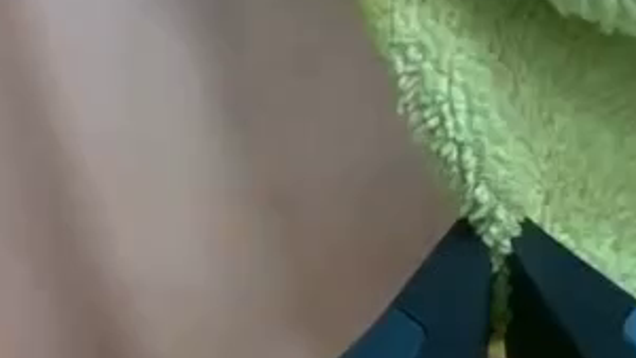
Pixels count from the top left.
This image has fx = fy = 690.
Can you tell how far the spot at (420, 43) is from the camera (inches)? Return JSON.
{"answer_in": 4.8}
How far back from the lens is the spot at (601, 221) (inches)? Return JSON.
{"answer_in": 4.7}
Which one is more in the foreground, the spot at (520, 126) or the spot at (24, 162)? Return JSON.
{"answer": "spot at (520, 126)"}
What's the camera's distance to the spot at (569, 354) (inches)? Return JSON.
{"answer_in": 2.6}
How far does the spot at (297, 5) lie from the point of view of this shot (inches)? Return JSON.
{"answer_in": 5.7}
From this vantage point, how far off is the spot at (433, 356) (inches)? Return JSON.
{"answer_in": 2.5}
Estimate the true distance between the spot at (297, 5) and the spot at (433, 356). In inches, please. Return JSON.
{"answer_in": 3.9}
